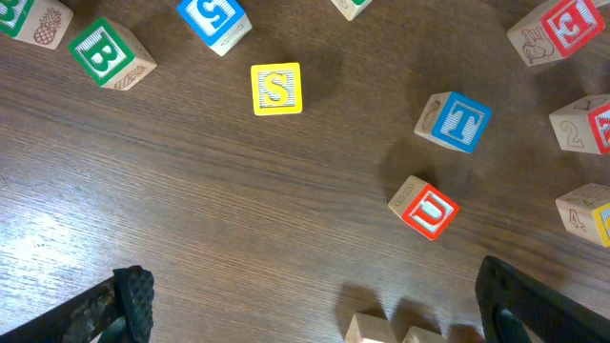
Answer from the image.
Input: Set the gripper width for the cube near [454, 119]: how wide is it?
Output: 40 millimetres
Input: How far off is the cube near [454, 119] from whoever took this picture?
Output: 195 millimetres
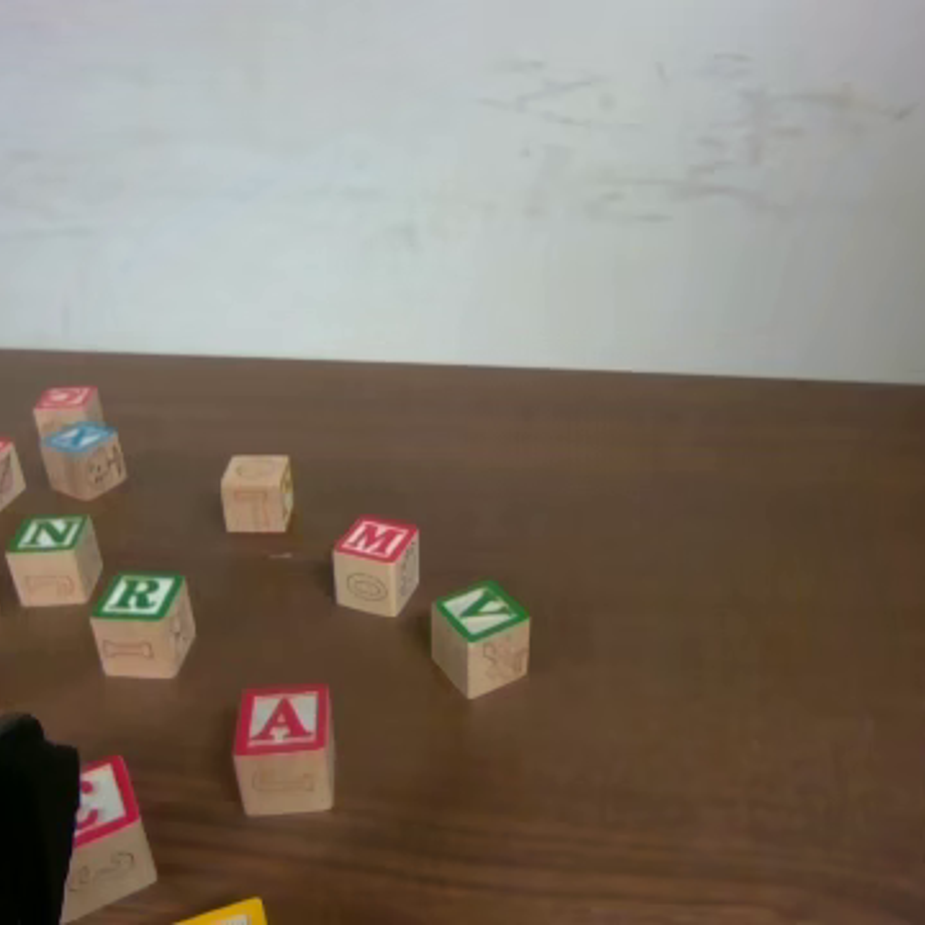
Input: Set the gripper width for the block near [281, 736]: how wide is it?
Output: 32 millimetres
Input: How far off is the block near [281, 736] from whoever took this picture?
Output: 277 millimetres
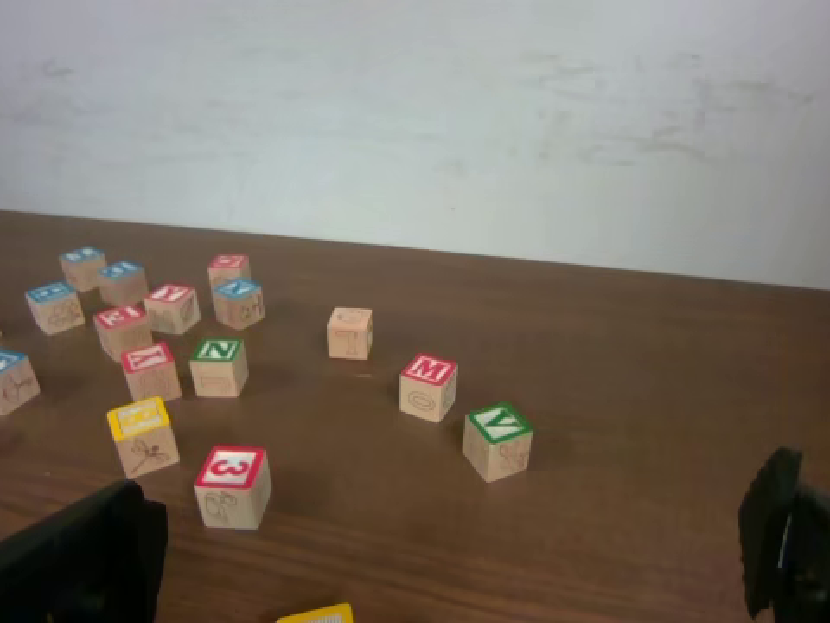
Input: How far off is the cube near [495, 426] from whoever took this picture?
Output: 331 millimetres
